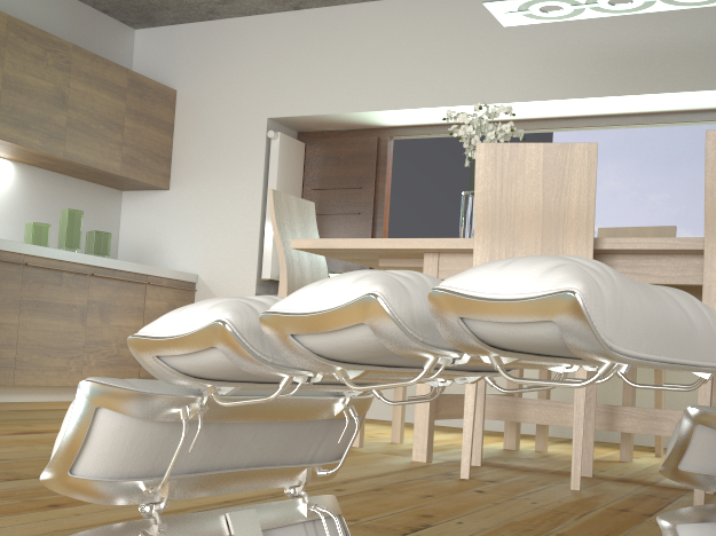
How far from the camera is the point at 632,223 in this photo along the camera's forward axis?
18.8 ft

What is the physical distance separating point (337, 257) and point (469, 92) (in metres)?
2.19

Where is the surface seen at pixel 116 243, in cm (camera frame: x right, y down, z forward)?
(-160, -16, 665)

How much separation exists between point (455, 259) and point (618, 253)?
0.54 metres

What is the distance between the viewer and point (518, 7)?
4.01 meters

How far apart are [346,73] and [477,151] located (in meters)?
3.10

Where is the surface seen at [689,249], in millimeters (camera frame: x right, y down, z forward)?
(962, -54, 3046)

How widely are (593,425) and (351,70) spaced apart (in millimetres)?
3262

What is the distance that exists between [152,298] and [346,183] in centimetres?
142

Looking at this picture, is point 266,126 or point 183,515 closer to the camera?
point 183,515

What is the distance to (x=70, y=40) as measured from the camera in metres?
6.21

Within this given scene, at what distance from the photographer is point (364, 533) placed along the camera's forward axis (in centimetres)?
197

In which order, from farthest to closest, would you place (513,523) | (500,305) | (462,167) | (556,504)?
(462,167)
(556,504)
(513,523)
(500,305)

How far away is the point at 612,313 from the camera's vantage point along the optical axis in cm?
81

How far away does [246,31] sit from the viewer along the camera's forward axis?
6420mm

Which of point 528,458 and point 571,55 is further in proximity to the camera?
point 571,55

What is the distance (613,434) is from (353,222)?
2078 millimetres

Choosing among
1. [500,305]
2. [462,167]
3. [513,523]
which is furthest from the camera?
[462,167]

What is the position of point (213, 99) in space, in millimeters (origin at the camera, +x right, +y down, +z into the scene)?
(-924, -1081, 6471)

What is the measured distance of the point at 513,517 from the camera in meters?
2.35

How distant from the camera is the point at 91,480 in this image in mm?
1020

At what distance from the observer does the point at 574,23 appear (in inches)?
218

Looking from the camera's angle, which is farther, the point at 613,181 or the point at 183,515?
the point at 613,181
